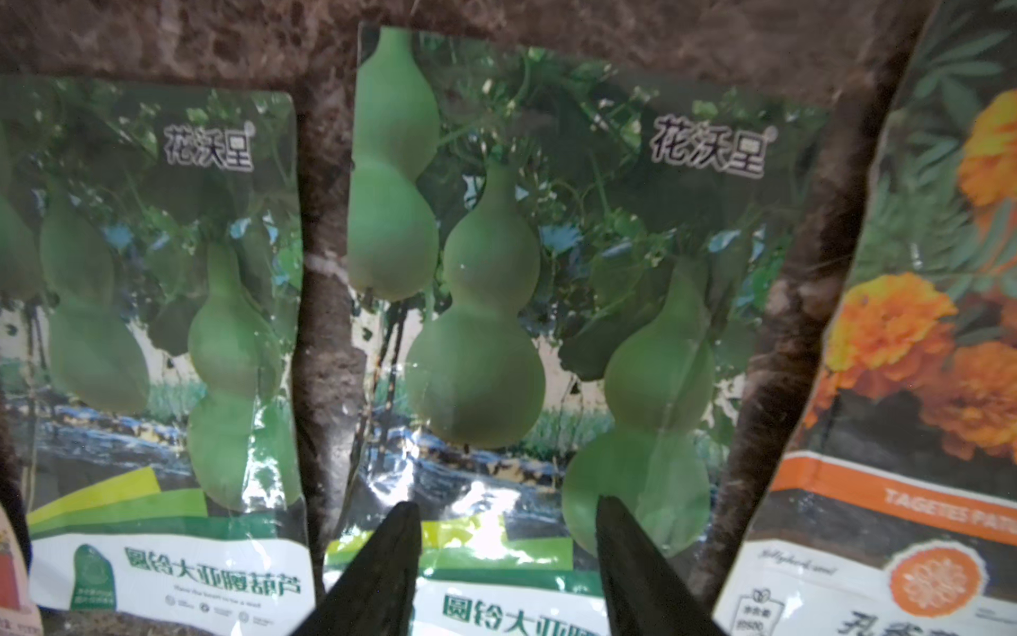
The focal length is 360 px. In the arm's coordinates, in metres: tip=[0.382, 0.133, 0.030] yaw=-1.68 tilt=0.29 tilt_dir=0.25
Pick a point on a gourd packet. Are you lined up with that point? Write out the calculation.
Gourd packet: pixel (577, 200)
Going straight down, the gripper lands at: (511, 495)
Offset right in the picture ≈ 0.016 m
Offset up in the picture ≈ 0.078 m
Picture right, in the arm's axes = (cos(yaw), sin(yaw)) = (cos(-1.68), sin(-1.68)) = (-0.109, -0.994)
Picture up, in the arm's axes = (-sin(yaw), cos(yaw)) = (0.994, -0.109)
Move = offset right × picture right + offset up × picture up = 0.016 × (-0.109, -0.994) + 0.078 × (0.994, -0.109) = (0.076, -0.024) m
Target = tip + move = (0.382, 0.133) + (0.076, -0.024) = (0.458, 0.109) m
Distance to move = √(0.076² + (-0.024)²) = 0.080 m
Lined up (within 0.02 m)? 0.080 ≥ 0.02, so no
